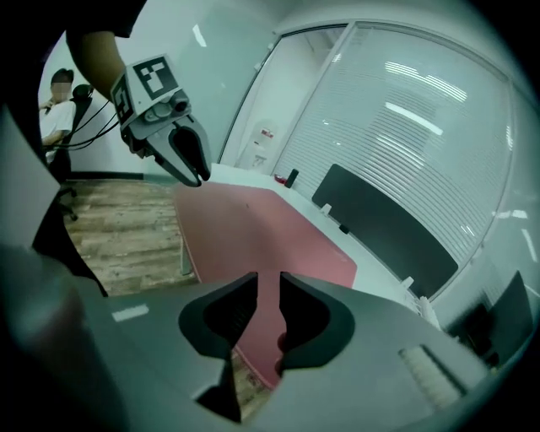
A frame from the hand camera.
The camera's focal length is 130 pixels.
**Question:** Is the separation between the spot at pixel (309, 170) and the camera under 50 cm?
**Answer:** no

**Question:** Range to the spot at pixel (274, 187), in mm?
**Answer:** 628 mm

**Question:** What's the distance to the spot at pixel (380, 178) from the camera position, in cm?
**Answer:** 46.4 cm

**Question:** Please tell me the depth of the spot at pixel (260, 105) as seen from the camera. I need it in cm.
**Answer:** 151.5 cm

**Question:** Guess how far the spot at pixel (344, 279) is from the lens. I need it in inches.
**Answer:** 9.7 in

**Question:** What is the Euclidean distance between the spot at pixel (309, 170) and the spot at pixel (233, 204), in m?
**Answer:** 0.565 m

